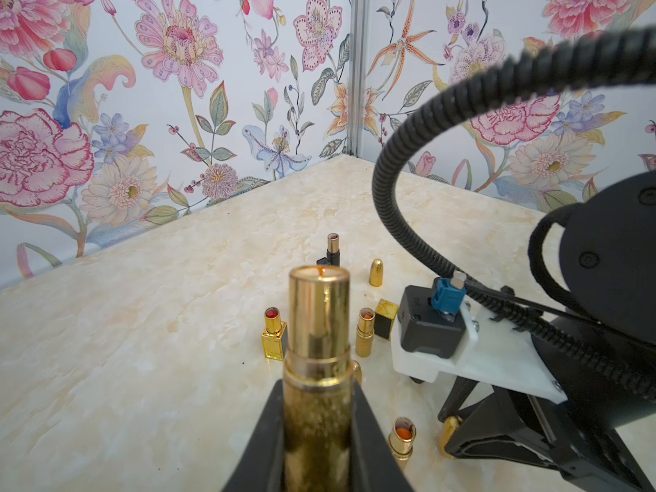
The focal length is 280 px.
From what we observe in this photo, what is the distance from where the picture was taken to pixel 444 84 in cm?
68.3

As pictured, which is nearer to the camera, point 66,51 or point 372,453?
point 372,453

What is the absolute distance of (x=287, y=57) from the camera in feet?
2.151

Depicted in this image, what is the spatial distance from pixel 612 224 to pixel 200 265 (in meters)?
0.474

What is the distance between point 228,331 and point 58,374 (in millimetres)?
187

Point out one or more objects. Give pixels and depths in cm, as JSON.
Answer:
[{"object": "gold lipstick", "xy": [319, 324], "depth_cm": 7.2}, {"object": "cap", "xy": [450, 429], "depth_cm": 22.7}]

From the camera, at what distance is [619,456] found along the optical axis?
0.151 m

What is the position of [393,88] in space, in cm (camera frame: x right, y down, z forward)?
(18.2, -41.5, 77.4)

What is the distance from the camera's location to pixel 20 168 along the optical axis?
15.76 inches

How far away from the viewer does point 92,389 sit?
290 millimetres

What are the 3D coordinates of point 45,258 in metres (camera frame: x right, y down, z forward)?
(-0.495, 0.021, 0.464)

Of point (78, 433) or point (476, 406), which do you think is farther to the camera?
point (78, 433)

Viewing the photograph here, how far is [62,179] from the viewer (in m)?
0.440

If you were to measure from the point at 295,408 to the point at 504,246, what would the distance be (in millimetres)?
523

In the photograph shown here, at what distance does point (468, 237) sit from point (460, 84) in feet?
1.641

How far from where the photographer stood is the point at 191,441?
10.05 inches

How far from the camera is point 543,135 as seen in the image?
0.594m

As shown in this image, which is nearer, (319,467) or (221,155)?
(319,467)
